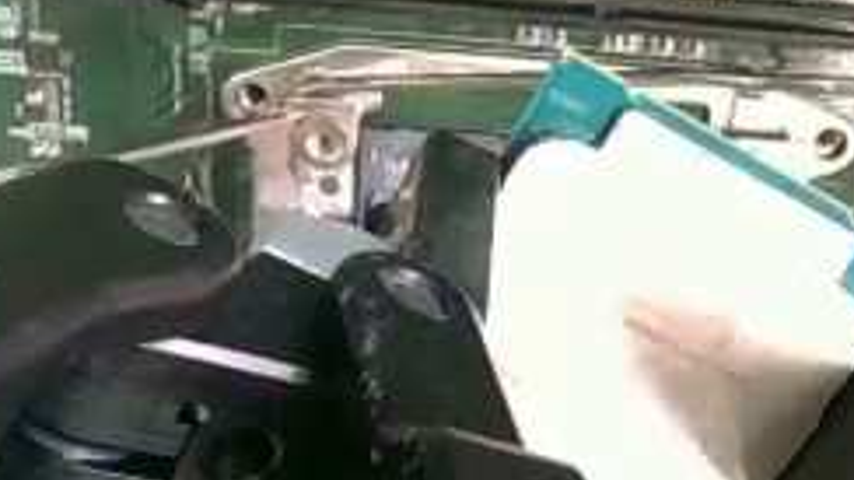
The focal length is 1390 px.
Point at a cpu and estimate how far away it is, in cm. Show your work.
Pixel: (694, 348)
Endpoints: (494, 219), (804, 441)
Size in the image = sqrt((804 - 494)**2 + (441 - 219)**2) = 381 px
True size ~ 4.2 cm
Distance = focal length * true size / size in the image = 1390 * 4.2 / 381 = 15.3 cm
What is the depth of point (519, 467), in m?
0.093
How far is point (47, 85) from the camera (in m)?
0.222
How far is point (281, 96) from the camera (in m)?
0.222
